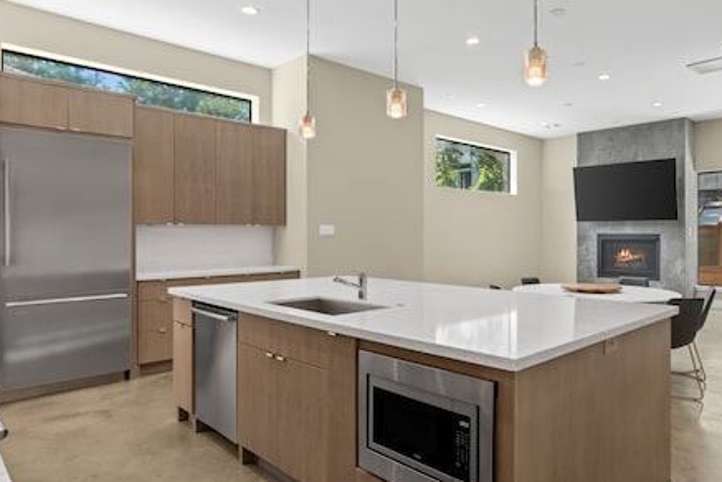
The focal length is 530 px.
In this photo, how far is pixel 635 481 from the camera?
2.10 metres

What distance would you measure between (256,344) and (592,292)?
3.21 metres

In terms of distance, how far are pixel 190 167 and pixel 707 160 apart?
25.4 ft

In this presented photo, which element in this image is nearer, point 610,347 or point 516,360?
point 516,360

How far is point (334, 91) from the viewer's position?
5884 millimetres

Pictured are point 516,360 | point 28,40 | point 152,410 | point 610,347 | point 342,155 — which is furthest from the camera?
point 342,155

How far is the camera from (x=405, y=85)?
6.60m

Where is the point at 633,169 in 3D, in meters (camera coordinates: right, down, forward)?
(4.47, -1.18, 8.29)

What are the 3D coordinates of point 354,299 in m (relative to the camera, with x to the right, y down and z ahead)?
(-0.02, 0.31, 2.86)

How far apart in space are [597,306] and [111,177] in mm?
3892

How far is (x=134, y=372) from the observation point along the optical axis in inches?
189

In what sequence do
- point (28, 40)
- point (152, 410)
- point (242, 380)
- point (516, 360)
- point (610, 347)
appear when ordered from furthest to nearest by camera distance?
point (28, 40) → point (152, 410) → point (242, 380) → point (610, 347) → point (516, 360)

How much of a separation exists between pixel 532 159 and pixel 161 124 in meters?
6.89

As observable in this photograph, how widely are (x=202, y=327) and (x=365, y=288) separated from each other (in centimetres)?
98

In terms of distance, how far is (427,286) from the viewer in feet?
11.0

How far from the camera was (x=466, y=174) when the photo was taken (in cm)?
872

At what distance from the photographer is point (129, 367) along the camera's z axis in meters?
4.74

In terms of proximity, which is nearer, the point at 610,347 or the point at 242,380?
the point at 610,347

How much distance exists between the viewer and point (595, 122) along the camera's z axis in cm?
844

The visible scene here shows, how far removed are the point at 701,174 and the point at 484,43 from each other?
210 inches

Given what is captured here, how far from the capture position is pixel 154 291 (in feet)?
16.0

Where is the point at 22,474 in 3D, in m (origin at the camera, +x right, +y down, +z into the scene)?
(-1.70, 1.19, 2.94)

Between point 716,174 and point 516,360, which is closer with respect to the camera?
point 516,360
